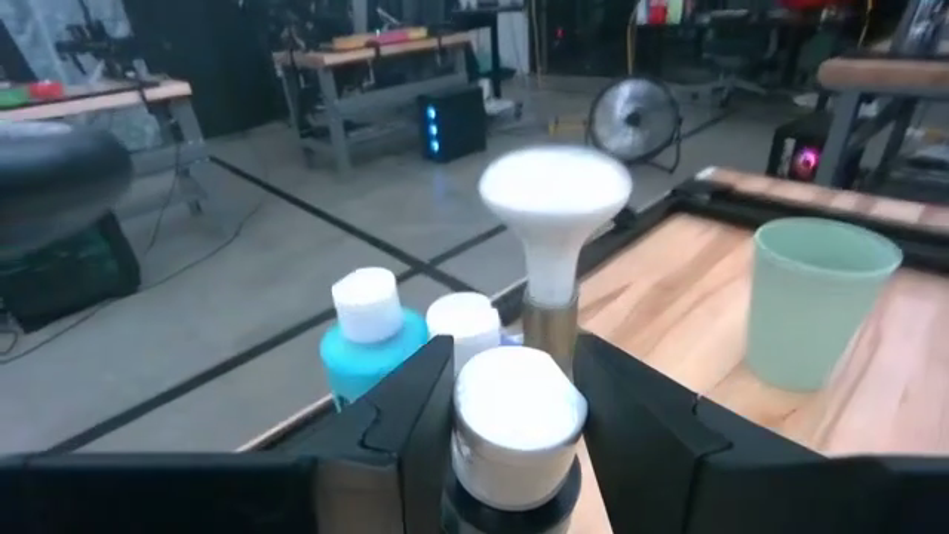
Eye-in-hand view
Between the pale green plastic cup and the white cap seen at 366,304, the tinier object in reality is the white cap.
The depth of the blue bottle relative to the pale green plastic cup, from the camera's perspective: closer.
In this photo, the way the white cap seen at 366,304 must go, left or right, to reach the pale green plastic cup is right.
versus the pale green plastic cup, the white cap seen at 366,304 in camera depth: closer
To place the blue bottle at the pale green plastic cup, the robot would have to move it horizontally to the right in the image.
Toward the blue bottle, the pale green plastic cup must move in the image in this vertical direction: down.
